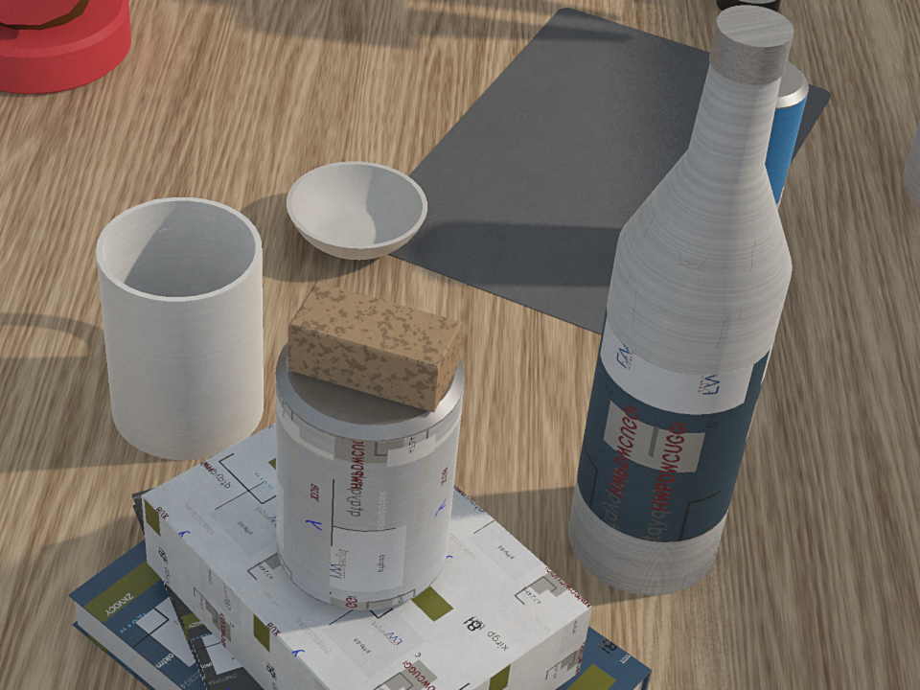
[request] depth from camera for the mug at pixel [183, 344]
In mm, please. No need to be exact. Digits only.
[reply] 810
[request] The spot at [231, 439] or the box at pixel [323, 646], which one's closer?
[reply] box at pixel [323, 646]
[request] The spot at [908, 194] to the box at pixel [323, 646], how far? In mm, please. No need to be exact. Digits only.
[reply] 571
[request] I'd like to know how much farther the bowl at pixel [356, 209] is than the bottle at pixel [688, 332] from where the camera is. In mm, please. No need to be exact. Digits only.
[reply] 317
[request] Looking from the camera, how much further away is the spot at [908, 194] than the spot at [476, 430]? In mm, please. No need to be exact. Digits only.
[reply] 185
